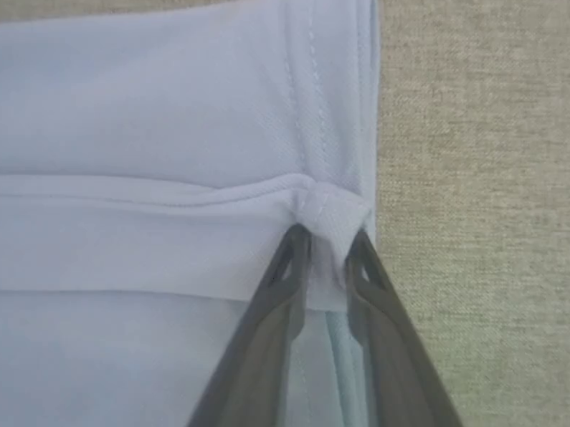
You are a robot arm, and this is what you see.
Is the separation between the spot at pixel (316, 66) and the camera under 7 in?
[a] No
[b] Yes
[b]

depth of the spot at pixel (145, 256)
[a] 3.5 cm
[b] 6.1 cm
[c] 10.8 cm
[c]

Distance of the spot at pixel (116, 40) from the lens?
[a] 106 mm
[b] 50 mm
[a]

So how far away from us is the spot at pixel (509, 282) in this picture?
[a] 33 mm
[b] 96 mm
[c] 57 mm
[b]

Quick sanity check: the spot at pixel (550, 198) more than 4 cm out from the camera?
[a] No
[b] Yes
[b]

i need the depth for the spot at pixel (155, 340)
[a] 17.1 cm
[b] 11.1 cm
[b]

